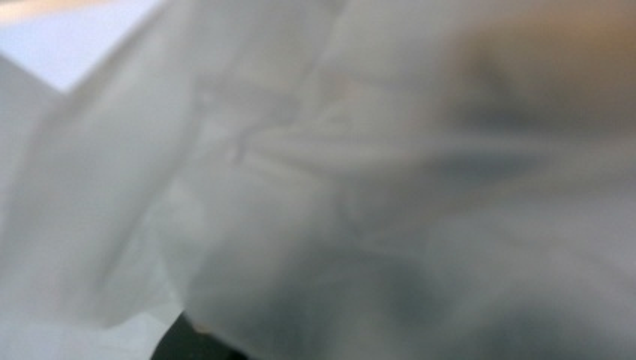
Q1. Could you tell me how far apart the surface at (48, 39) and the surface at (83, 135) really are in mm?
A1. 81 mm

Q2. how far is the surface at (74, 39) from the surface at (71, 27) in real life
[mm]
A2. 13 mm

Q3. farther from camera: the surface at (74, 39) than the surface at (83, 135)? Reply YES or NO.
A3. YES

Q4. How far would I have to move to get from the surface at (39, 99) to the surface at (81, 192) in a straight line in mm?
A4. 65 mm

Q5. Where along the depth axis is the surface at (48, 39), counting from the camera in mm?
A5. 208 mm

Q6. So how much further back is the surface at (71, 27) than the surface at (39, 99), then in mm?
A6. 38 mm

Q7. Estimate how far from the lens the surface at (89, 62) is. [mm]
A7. 203 mm

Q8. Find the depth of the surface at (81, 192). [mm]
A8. 163 mm

